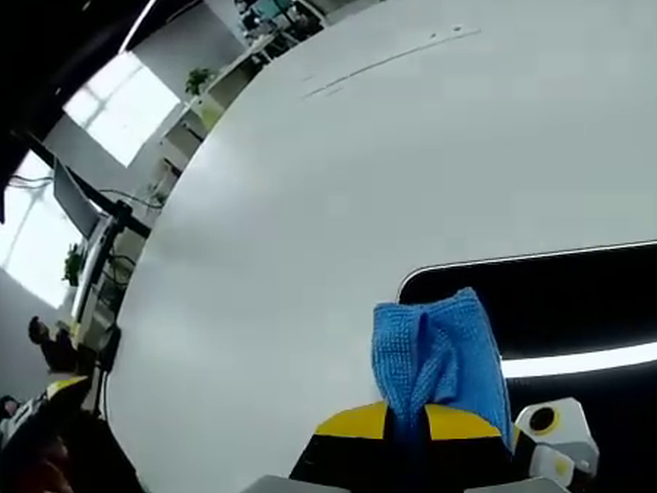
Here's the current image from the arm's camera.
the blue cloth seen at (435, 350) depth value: 0.4 feet
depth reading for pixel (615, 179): 0.4 feet
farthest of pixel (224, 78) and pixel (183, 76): pixel (183, 76)
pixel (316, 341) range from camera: 0.6 feet
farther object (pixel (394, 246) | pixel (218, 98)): pixel (218, 98)
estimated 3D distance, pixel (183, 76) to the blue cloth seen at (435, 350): 18.6 feet
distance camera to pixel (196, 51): 13.8 feet
